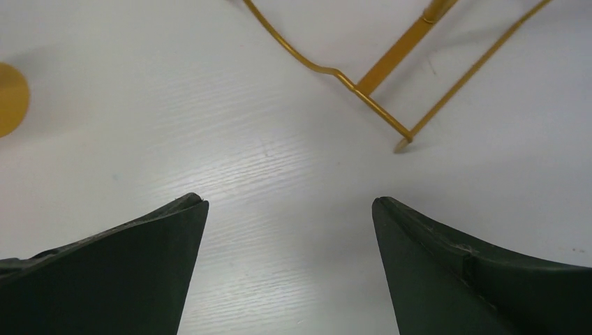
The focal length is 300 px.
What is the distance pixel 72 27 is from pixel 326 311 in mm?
350

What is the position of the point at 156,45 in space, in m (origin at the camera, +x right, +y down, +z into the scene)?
(-0.127, -0.112, 0.277)

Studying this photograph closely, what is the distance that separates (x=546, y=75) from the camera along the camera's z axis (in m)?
0.246

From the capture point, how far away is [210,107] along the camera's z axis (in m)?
0.268

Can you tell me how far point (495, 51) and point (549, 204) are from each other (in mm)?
132

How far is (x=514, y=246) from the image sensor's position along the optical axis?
0.238 meters

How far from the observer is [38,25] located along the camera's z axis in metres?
0.289

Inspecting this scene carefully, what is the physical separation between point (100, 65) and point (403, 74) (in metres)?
0.276

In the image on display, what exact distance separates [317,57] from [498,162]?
174 millimetres

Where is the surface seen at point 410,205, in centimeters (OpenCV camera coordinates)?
(9.6, 3.2, 24.8)

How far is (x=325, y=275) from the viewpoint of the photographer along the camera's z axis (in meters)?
0.249

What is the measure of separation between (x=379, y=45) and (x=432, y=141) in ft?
0.307

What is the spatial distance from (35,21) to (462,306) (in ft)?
1.322

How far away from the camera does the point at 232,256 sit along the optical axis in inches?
10.11

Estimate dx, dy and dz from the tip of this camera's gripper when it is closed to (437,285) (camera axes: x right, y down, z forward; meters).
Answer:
(0.044, 0.016, -0.064)

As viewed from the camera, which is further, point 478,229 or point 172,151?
point 172,151

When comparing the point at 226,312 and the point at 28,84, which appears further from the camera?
the point at 28,84

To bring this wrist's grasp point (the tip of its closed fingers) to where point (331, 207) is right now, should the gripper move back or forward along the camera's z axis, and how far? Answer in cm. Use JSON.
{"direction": "forward", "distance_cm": 10.3}

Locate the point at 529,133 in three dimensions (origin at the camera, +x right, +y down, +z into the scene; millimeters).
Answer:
(193, -27, 244)

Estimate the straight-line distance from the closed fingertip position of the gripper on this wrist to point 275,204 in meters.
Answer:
0.109

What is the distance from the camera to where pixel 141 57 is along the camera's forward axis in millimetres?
277

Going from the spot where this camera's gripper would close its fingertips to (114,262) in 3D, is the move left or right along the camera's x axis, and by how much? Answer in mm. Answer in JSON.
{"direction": "left", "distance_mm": 43}

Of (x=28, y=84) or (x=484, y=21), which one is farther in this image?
(x=28, y=84)

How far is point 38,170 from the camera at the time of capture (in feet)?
0.911

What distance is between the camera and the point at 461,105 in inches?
9.84
